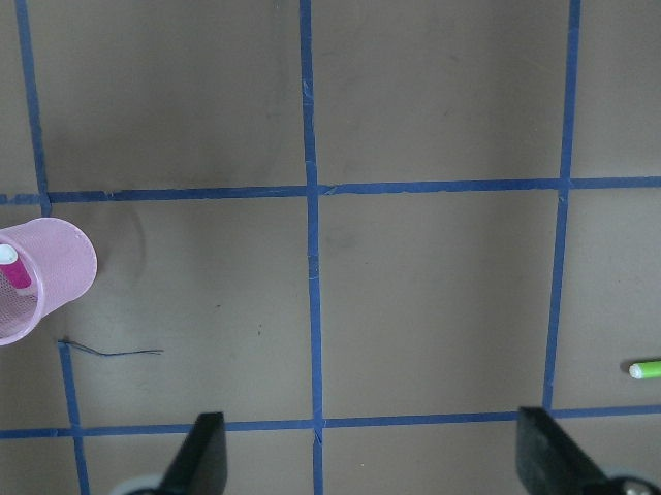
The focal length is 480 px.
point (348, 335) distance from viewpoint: 47.6 centimetres
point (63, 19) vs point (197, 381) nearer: Point (63, 19)
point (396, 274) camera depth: 46.4 centimetres
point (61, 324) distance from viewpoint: 46.5 centimetres
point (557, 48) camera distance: 42.6 centimetres
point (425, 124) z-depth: 43.7 centimetres
